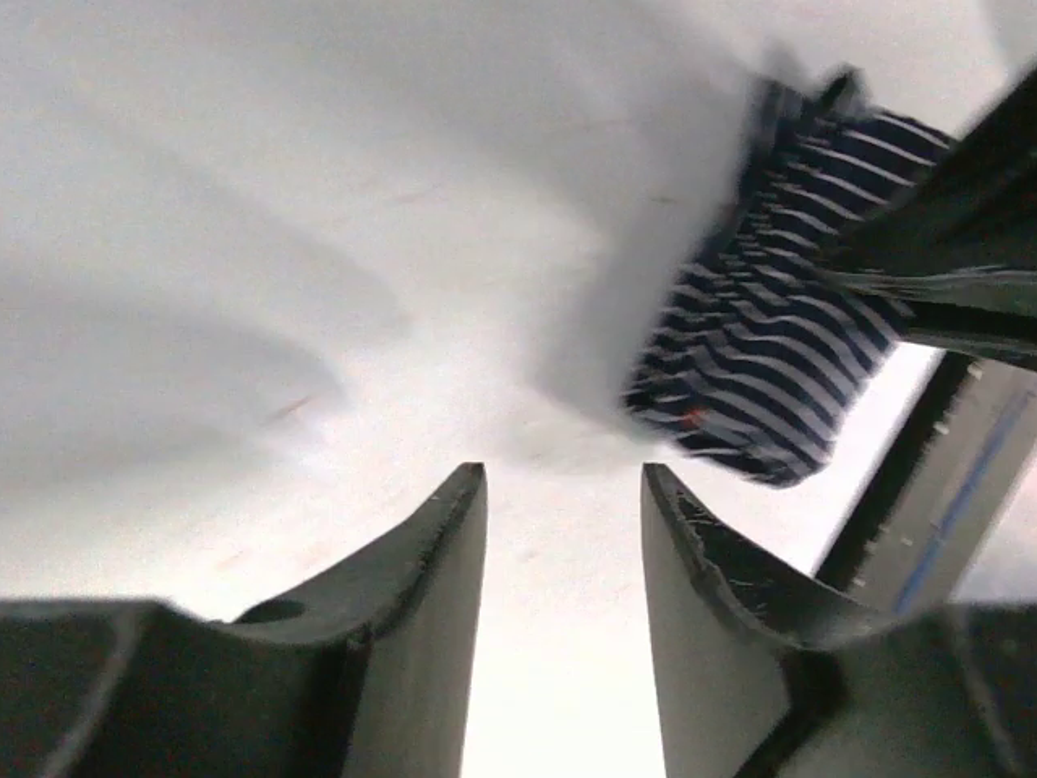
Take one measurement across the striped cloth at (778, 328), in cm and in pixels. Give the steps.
Real span ≈ 10.9 cm
Edges: (716, 461), (880, 111)
Apparent span = √((880 − 716)² + (461 − 111)²) = 387 px
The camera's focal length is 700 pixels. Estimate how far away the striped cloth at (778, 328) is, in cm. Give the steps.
Distance from the camera = focal length × real span ÷ apparent span = 700 × 10.9 ÷ 387 = 19.7 cm
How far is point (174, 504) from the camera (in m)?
0.142
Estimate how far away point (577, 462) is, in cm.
20.5
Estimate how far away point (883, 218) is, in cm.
17.8
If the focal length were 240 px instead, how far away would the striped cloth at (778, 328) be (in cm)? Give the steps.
Distance from the camera = focal length × real span ÷ apparent span = 240 × 10.9 ÷ 387 = 6.8 cm
